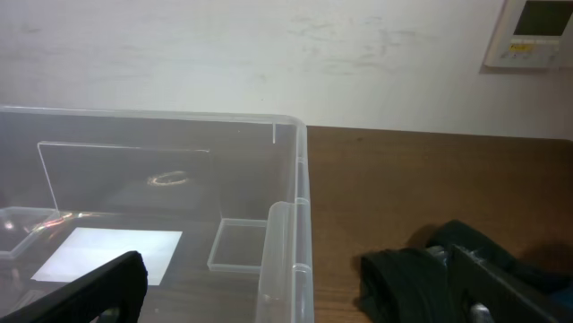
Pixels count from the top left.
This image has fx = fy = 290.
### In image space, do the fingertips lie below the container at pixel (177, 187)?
Yes.

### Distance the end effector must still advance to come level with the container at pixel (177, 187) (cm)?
About 21.5 cm, forward only.

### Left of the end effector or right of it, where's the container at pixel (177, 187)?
Easy: left.

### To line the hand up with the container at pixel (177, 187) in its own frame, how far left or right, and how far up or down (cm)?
Shift 12.2 cm to the left and 9.3 cm down.

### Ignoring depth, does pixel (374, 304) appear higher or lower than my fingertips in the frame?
In the frame, pixel (374, 304) appears lower than the fingertips.

